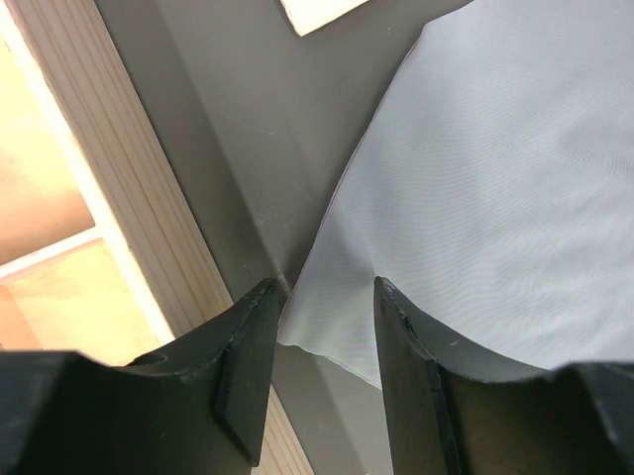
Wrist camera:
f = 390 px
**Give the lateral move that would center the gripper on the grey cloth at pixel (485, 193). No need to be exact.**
Right: 6 cm

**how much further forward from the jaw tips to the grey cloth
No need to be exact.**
Approx. 3 cm

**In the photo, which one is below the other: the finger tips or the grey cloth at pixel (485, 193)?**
The finger tips

